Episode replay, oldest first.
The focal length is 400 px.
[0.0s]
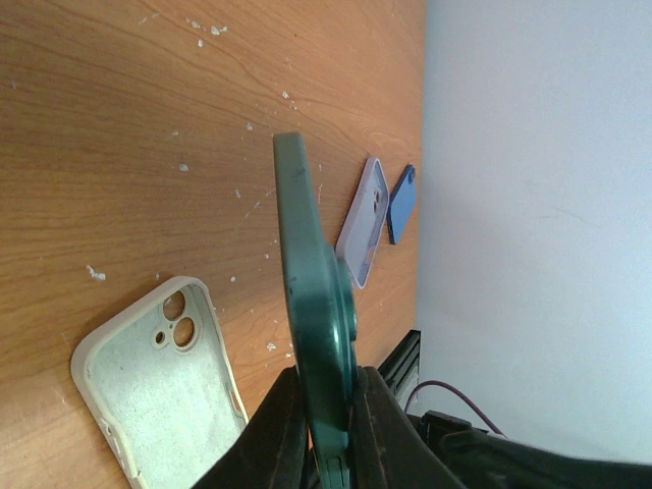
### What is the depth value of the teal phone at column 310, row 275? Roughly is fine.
67 millimeters

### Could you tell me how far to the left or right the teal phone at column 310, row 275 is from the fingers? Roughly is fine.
left by 3 millimeters

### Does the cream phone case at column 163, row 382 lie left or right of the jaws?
left

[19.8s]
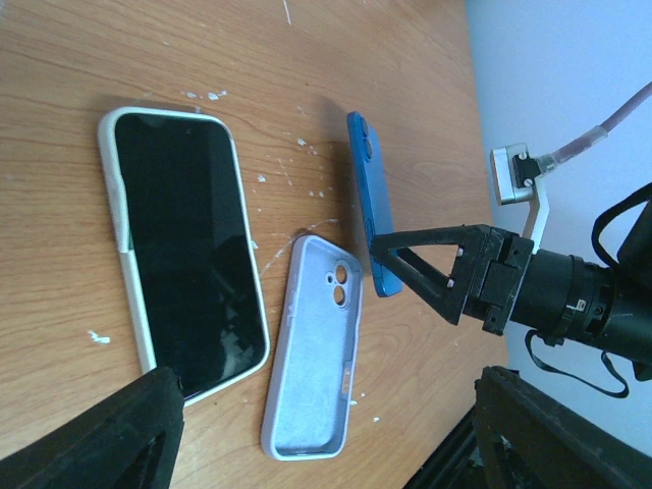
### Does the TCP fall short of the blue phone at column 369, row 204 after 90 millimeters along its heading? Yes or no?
yes

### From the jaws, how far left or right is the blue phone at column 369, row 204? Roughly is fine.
right by 32 millimeters

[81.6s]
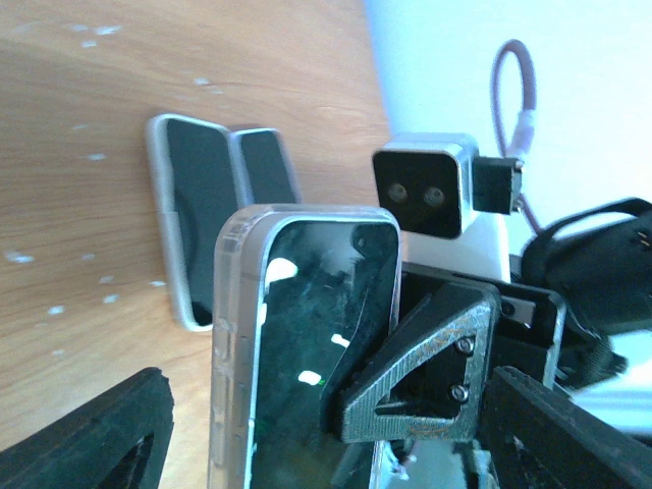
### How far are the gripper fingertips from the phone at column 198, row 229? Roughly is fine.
210 millimeters

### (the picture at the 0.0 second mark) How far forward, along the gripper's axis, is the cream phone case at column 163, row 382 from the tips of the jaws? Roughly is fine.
86 millimeters

